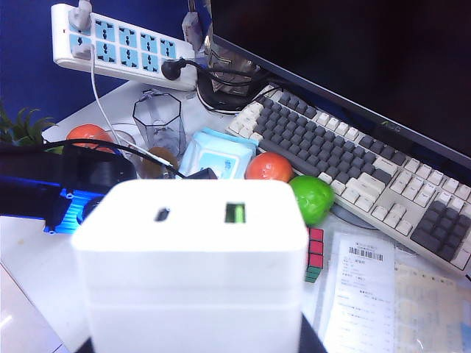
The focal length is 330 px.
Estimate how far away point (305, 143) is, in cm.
58.9
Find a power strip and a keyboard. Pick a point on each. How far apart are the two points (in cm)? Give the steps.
Power strip: pixel (131, 51), depth ≈ 61.9 cm
Keyboard: pixel (417, 205), depth ≈ 51.8 cm
Gap across the image ≈ 54.7 cm
Depth gap = 61.9 - 51.8 = 10.1 cm
Straight-line distance = √(gap across the image² + depth gap²) = √(54.7² + 10.1²) = 55.6 cm
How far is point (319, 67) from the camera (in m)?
0.439
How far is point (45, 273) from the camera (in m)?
0.503
